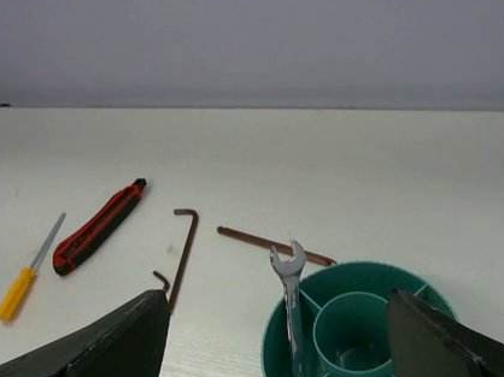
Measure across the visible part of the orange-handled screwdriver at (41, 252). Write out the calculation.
True size ≈ 15.4 cm
Edges: (1, 319), (64, 217)
Apparent size = sqrt((64 - 1)^2 + (319 - 217)^2) = 120 px
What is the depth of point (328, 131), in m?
0.631
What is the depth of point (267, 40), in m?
0.622
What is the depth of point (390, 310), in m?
0.144
